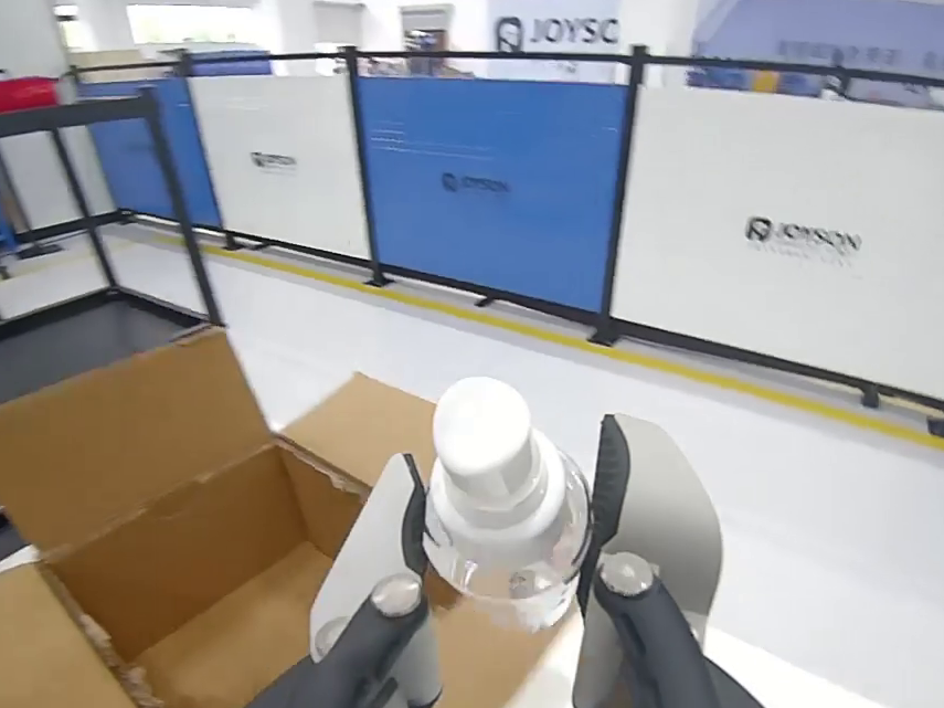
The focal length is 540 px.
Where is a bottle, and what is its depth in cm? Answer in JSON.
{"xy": [507, 502], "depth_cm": 9.3}
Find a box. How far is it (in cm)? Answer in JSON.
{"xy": [31, 704], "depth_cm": 30.9}
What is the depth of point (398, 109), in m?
2.515
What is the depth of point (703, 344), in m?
2.450
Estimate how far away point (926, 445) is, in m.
1.878
